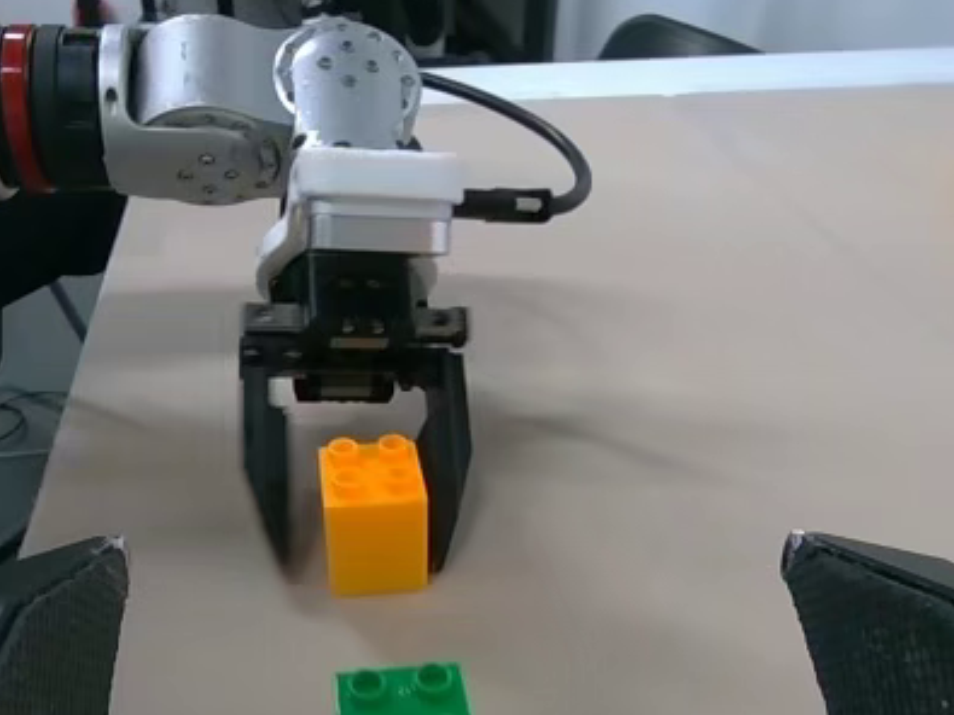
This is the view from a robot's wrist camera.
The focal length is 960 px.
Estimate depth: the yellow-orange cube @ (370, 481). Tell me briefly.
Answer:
The distance from the camera to the yellow-orange cube @ (370, 481) is 277 mm.
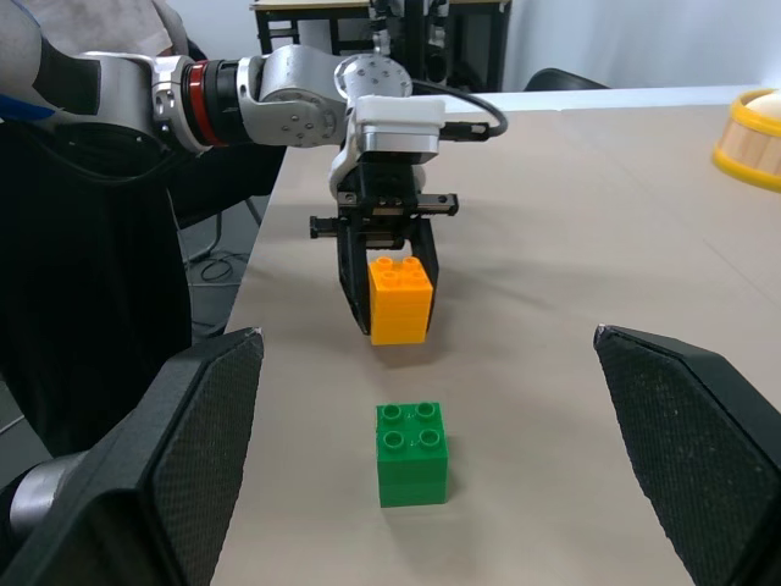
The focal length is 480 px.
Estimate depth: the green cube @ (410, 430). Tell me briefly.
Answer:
The distance from the camera to the green cube @ (410, 430) is 203 mm.
